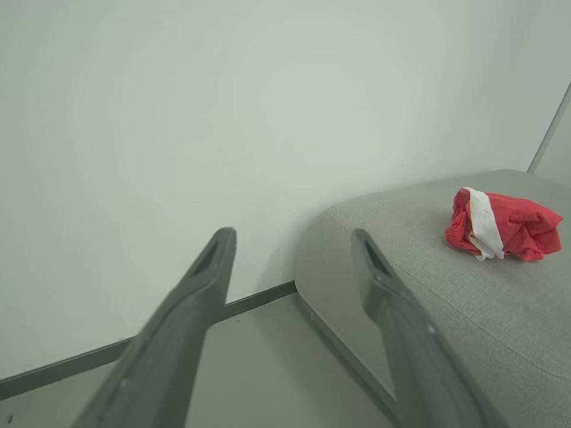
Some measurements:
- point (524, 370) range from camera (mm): 352
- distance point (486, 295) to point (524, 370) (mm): 111
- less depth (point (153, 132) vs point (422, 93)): point (153, 132)
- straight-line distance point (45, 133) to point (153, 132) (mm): 139
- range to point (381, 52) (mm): 611
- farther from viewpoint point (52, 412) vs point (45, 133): point (52, 412)
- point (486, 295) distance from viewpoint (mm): 427
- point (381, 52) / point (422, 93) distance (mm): 195
